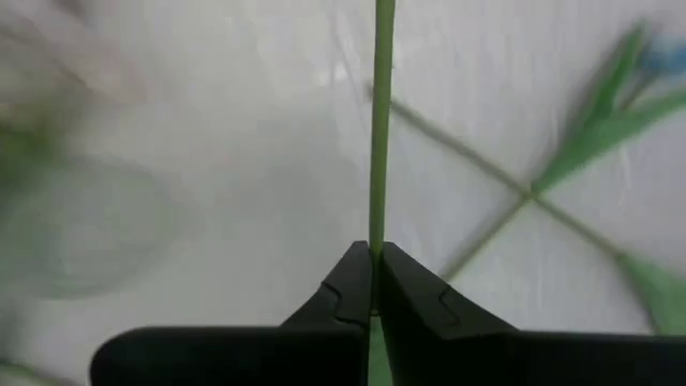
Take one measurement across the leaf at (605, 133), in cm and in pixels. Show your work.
True span ~ 1.5 cm
Endpoints: (598, 122), (613, 146)
Span in pixels = sqrt((613 - 598)**2 + (146 - 122)**2) = 28 px
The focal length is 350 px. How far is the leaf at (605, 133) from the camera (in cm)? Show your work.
Depth = focal length * true span / span in pixels = 350 * 1.5 / 28 = 18.8 cm
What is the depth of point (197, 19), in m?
0.18
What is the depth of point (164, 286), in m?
0.20
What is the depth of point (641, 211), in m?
0.22
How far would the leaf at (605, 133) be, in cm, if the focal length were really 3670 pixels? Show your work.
Depth = focal length * true span / span in pixels = 3670 * 1.5 / 28 = 196.6 cm
